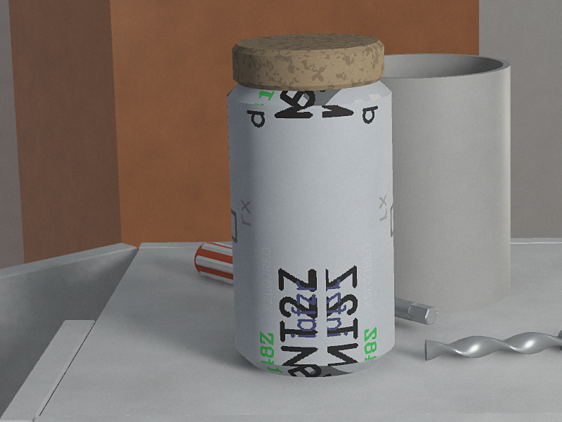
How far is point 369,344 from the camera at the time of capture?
65.7cm

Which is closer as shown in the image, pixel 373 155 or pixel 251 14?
pixel 373 155

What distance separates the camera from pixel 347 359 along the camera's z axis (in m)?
0.653

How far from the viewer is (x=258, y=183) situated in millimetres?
643

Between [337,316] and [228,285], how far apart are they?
15.6cm

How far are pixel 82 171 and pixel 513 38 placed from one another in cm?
132.3

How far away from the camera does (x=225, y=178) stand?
2547 millimetres

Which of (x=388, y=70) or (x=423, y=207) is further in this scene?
(x=388, y=70)

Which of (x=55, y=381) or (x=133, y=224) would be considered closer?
(x=55, y=381)

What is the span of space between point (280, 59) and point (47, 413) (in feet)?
0.508

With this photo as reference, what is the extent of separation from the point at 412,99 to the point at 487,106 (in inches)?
1.39

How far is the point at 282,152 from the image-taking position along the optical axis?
635mm

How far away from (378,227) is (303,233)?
32mm

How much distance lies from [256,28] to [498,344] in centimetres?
188.4

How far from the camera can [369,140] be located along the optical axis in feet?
2.104

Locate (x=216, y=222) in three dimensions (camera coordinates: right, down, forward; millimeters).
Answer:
(-97, 17, 2554)

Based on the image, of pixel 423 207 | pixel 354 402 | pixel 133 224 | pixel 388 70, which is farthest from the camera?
pixel 133 224

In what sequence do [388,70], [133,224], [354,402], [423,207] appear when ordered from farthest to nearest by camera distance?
[133,224], [388,70], [423,207], [354,402]

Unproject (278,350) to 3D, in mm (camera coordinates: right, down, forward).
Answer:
(-1, 53, 653)

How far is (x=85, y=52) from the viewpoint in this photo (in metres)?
2.539

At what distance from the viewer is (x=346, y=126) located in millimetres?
634

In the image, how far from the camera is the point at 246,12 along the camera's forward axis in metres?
2.514

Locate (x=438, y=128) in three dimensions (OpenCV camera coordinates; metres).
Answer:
(0.066, -0.035, 0.722)
